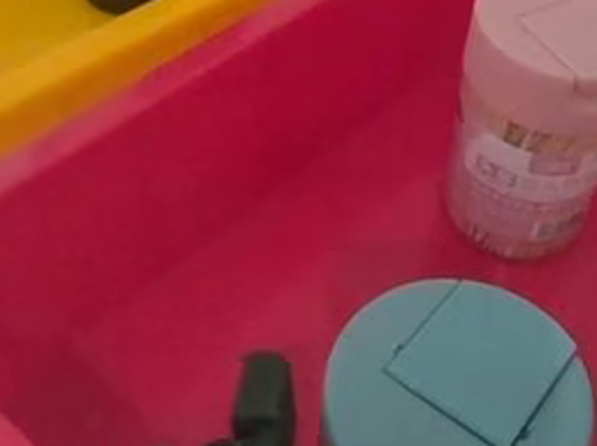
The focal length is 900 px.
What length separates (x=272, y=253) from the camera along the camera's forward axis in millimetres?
279

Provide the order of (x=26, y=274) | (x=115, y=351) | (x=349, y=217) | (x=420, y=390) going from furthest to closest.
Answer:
(x=349, y=217) → (x=115, y=351) → (x=26, y=274) → (x=420, y=390)

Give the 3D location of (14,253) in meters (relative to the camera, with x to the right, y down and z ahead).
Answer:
(-0.065, 0.007, 0.221)

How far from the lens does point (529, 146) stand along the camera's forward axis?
0.23 meters

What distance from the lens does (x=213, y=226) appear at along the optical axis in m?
0.28

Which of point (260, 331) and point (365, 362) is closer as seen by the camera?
point (365, 362)

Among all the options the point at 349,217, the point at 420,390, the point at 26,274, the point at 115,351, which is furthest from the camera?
the point at 349,217

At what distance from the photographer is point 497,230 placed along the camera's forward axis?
0.27m

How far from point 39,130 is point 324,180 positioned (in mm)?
98

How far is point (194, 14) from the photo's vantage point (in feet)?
0.81

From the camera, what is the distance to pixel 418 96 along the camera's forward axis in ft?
1.04

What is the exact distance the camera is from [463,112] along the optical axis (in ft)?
0.81

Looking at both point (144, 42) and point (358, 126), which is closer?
point (144, 42)

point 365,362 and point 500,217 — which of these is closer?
point 365,362

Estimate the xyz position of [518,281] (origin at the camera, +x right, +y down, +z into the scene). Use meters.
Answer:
(0.068, 0.018, 0.272)

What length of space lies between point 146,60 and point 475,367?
129 mm

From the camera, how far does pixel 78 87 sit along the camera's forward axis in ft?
0.77

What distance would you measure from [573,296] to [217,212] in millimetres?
111

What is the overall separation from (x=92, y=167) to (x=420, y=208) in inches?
4.38

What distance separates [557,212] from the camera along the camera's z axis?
10.02 inches

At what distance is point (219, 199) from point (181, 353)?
46 millimetres

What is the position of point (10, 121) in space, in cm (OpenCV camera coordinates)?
(-6.8, -2.5, 22.5)
